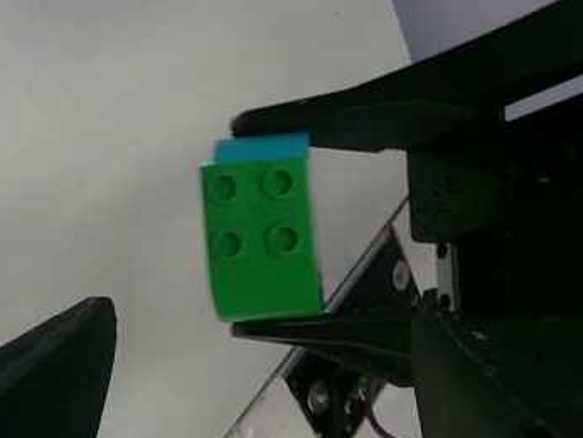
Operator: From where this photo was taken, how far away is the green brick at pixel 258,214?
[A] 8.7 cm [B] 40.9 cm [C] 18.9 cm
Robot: C
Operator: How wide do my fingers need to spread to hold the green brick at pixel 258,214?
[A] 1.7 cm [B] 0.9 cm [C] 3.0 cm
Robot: C
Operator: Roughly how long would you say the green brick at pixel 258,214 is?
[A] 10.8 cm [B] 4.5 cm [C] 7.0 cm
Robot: B
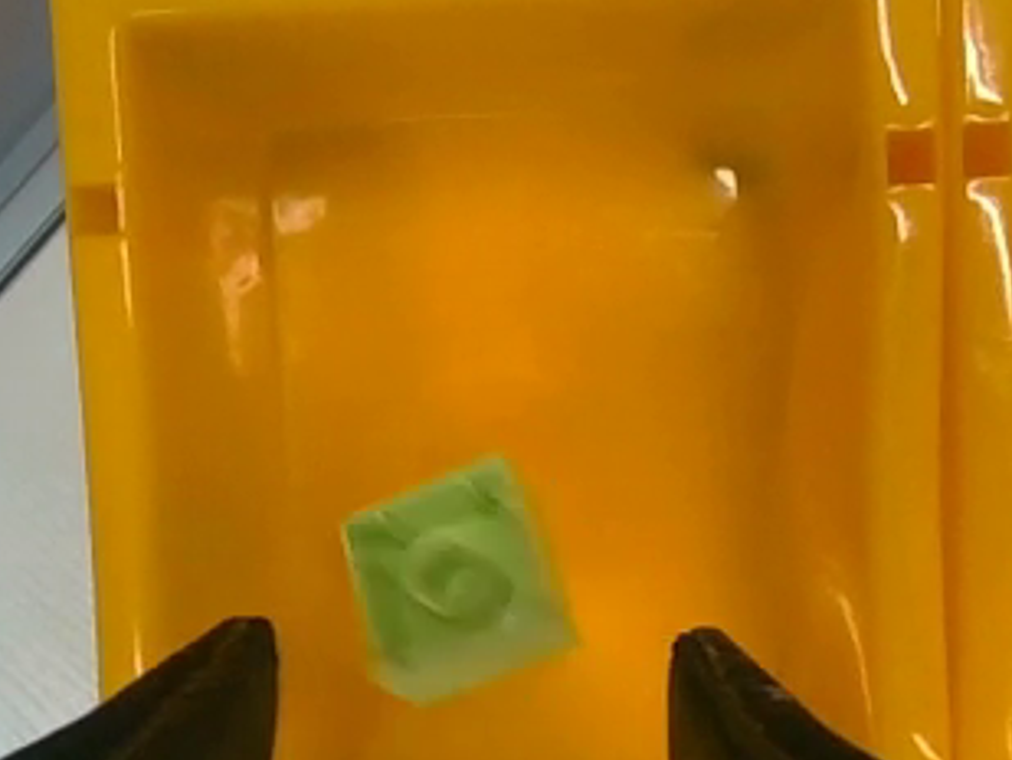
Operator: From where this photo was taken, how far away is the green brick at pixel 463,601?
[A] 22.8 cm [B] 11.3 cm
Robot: A
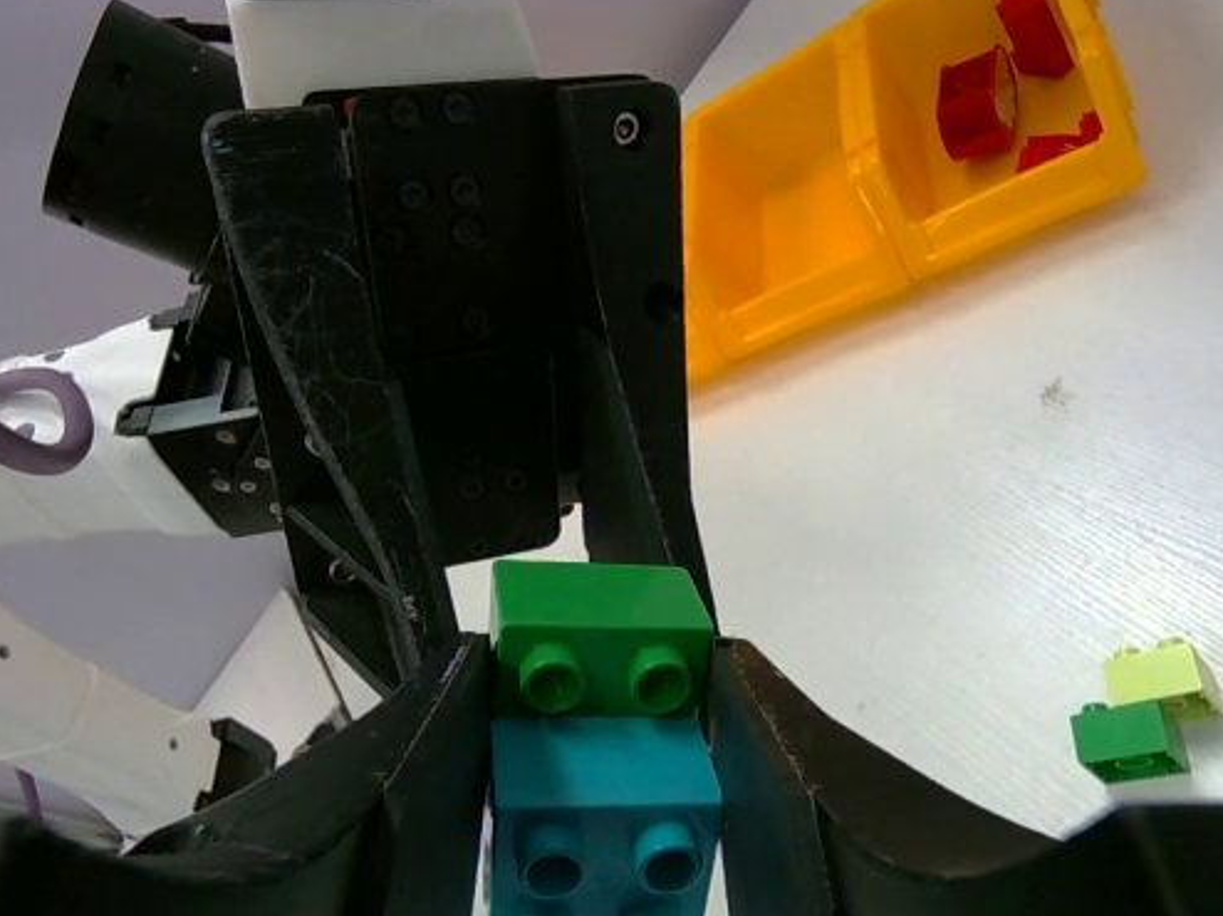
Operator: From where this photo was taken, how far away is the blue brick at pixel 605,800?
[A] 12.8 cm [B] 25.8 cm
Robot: A
